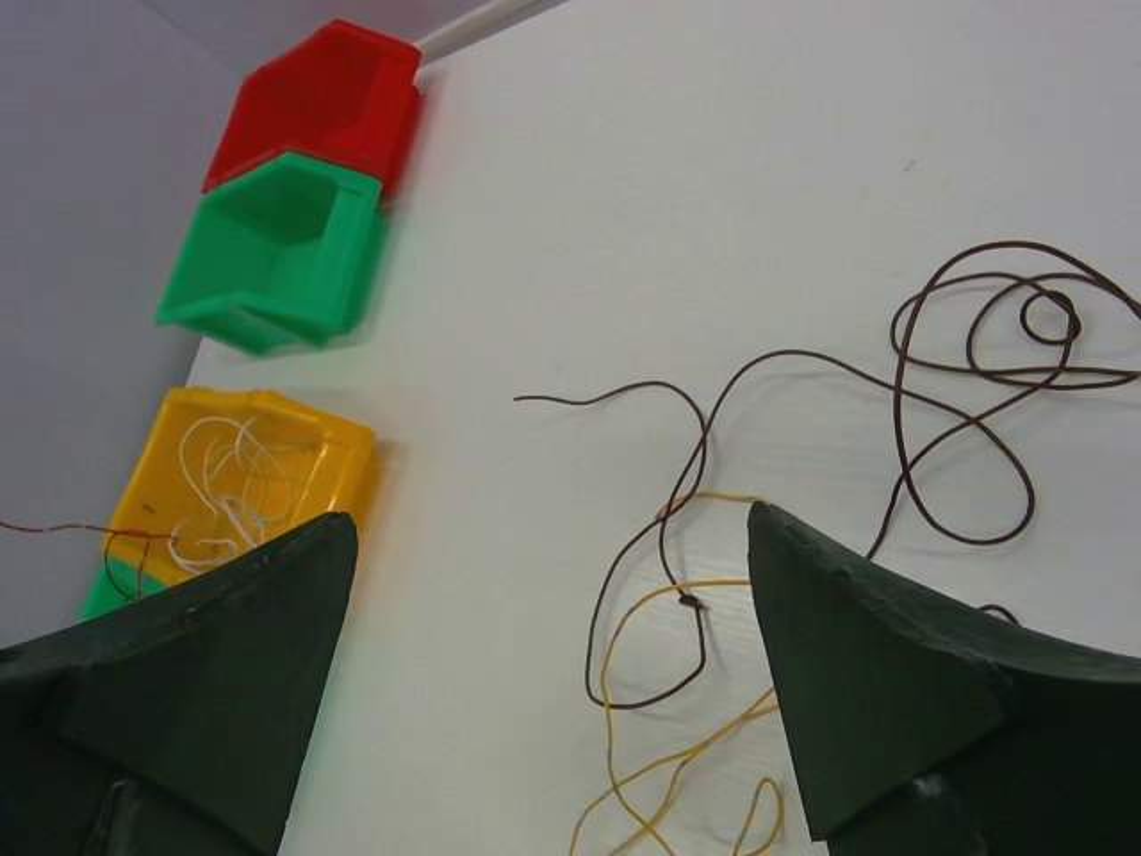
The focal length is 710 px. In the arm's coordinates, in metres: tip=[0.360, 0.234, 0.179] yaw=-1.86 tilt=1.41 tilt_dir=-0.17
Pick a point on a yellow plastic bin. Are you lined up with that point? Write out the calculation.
Yellow plastic bin: at (236, 468)
Where the gripper would land if lowered vertically: (809, 641)
Offset right in the image: about -0.388 m
Offset up in the image: about 0.168 m
Image right, in the arm's axes = (cos(yaw), sin(yaw)) = (cos(-1.86), sin(-1.86)) = (-0.285, -0.958)
Image up, in the arm's axes = (-sin(yaw), cos(yaw)) = (0.958, -0.285)
Move = offset right * image right + offset up * image up = -0.388 * (-0.285, -0.958) + 0.168 * (0.958, -0.285) = (0.272, 0.324) m
Target = tip + move = (0.360, 0.234) + (0.272, 0.324) = (0.632, 0.558) m
Distance to move = sqrt(0.272^2 + 0.324^2) = 0.423 m
Lined up (within 0.02 m)? 0.423 >= 0.02, so no
